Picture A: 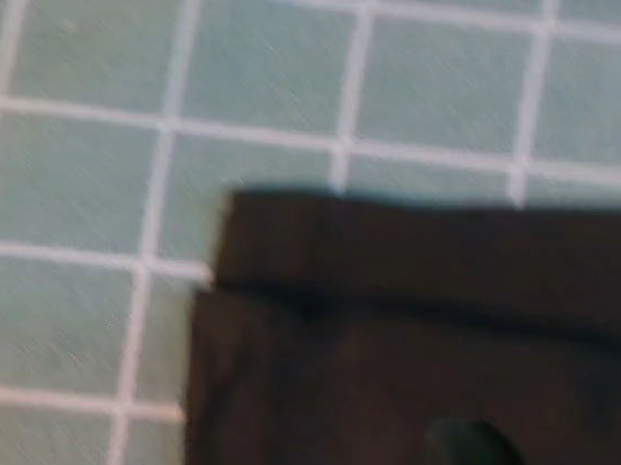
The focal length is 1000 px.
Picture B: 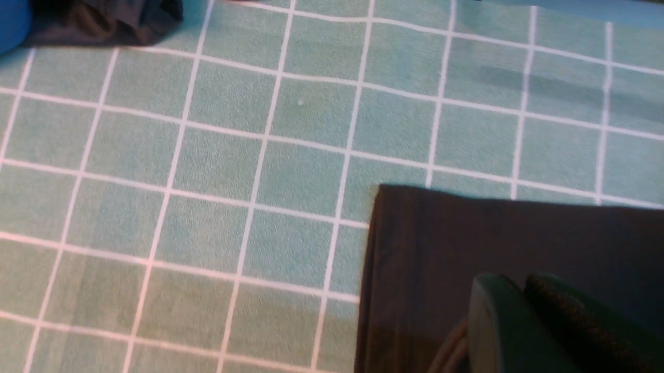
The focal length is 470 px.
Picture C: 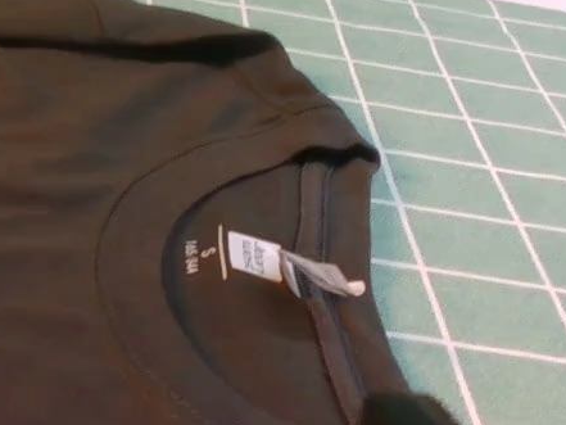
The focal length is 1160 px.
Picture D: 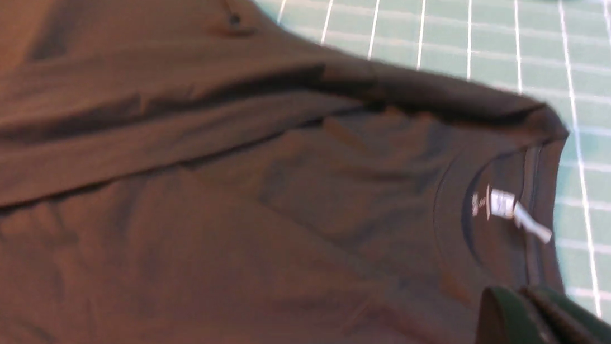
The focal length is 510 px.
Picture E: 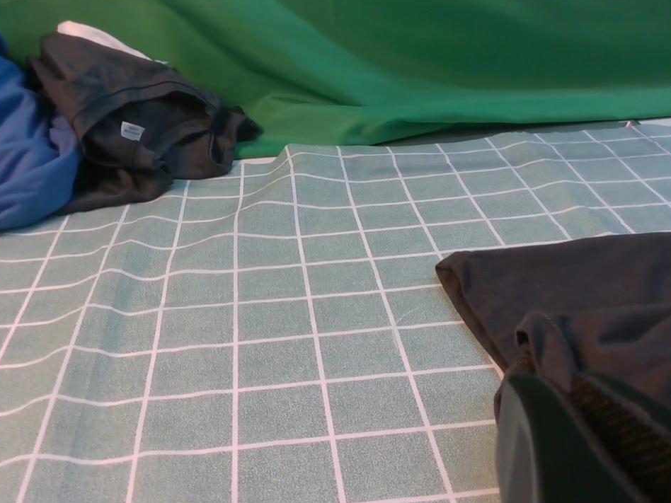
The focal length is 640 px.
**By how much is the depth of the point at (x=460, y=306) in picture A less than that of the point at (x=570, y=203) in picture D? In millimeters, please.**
148 millimetres

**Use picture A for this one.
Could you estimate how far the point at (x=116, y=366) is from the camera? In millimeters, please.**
257 millimetres

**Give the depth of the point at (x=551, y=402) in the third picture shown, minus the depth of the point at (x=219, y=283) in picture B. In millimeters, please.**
155 millimetres

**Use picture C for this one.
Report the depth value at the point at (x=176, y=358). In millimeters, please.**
362 millimetres

